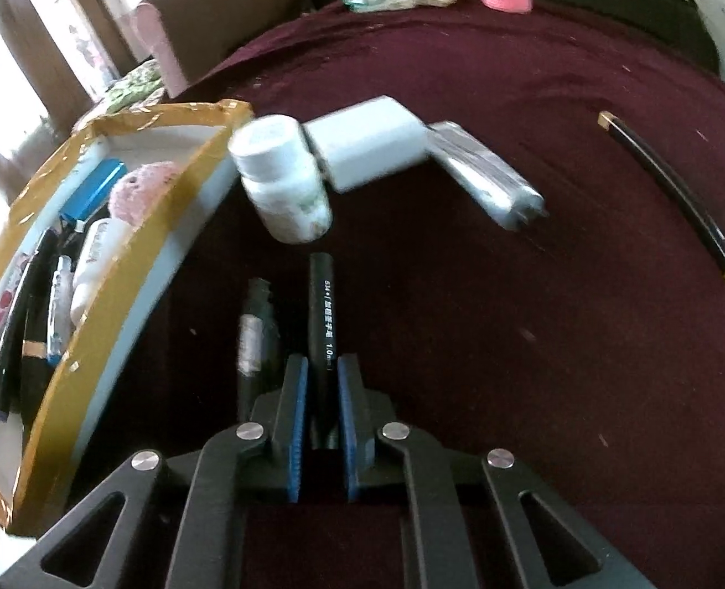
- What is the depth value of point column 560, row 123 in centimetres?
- 18.3 cm
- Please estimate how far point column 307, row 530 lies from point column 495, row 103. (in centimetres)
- 26.5 cm
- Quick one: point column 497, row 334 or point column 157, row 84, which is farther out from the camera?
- point column 157, row 84
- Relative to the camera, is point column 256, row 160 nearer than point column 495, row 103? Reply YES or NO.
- YES
